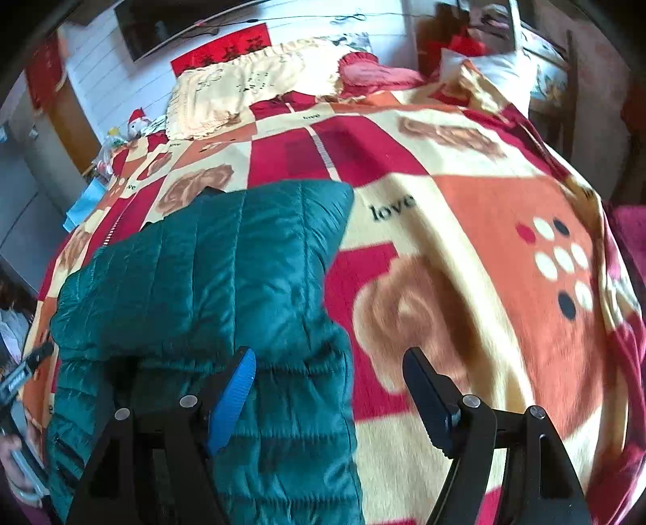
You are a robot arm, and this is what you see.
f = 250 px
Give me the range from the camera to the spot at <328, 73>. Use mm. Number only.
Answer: 739
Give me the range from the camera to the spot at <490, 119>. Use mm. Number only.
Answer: 396
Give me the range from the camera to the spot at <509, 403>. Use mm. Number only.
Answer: 131
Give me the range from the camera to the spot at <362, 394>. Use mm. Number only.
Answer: 172
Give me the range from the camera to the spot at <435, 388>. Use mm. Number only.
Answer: 78
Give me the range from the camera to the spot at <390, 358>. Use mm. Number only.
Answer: 182
